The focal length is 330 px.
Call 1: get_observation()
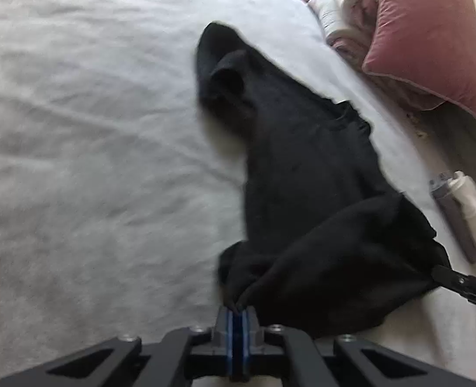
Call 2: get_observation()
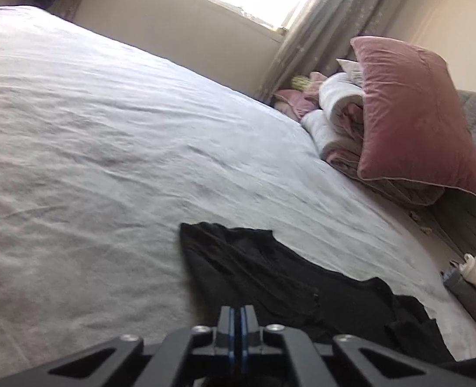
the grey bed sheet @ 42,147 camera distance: 28 centimetres
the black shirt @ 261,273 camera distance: 27 centimetres
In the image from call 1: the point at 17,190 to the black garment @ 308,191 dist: 24 centimetres
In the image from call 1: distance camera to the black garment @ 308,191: 30 centimetres
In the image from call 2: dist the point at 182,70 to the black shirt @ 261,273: 120 centimetres
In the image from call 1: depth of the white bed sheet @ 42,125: 18 centimetres
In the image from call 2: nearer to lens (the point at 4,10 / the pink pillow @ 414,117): The pink pillow @ 414,117
